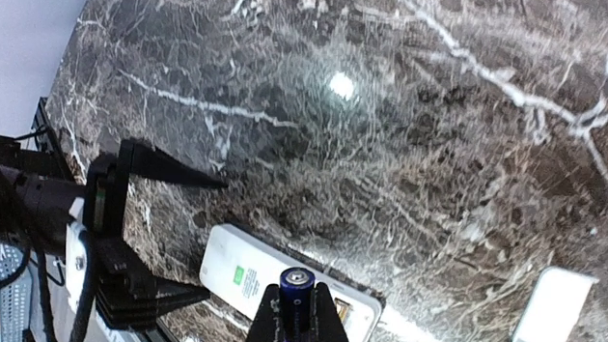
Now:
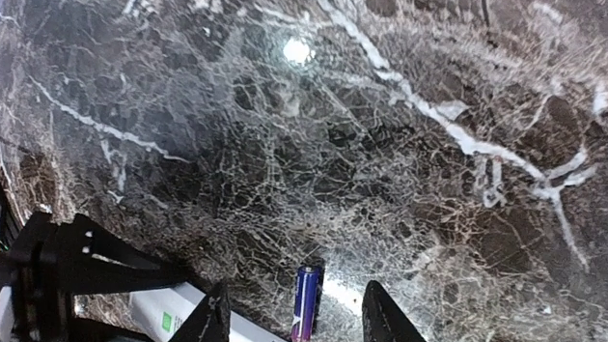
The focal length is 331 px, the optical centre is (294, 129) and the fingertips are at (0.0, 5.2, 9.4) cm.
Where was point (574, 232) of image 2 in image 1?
[605, 163]
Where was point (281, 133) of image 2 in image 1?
[380, 97]
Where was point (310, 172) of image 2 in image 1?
[404, 125]
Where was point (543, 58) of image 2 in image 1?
[566, 37]
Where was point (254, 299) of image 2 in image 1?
[351, 241]
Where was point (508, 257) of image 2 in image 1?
[557, 183]
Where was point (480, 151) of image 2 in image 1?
[527, 103]
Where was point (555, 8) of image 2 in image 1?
[572, 2]
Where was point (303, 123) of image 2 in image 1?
[398, 88]
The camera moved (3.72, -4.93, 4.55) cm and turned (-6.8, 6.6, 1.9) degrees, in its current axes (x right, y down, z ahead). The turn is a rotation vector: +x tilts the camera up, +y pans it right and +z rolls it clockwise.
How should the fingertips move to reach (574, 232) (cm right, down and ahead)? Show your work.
In image 1: (605, 163)
Lens distortion: too large to triangulate
Estimated depth ≈ 10.7 cm
Right of the camera ≈ 12.6 cm
Down from the camera ≈ 4.6 cm
Offset = (right, down, depth) - fingertips = (12.6, 4.6, 10.7) - (0.0, 5.2, 9.4) = (12.6, -0.6, 1.3) cm
Would closing now pinch that exact spot? no
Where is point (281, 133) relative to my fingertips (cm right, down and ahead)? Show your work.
In image 1: (380, 97)
Lens distortion: small
Without the rotation = (380, 97) rotated by (6.8, -6.6, -1.9) degrees = (340, 56)
Disparity in y = 56 - 133 = -77 px
Pixels from centre = 56 - 129 = -73 px
Depth = (focal length · move down - pixels from centre · move ahead) / disparity = (331 · (-4.93) - (-73) · 4.55) / (-77) = (-1631.83 - (-332.15)) / (-77) = -1299.68 / (-77) = 16.9 cm
Right of the camera = (x - centre x) · depth / focal length = (281 - 294) · 16.9 / 331 = -0.7 cm
Down from the camera = (y - centre y) · depth / focal length = (133 - 129) · 16.9 / 331 = 0.2 cm
Offset = (right, down, depth) - fingertips = (-0.7, 0.2, 16.9) - (0.0, 5.2, 9.4) = (-0.7, -5.0, 7.5) cm
Would closing now pinch that exact spot? no
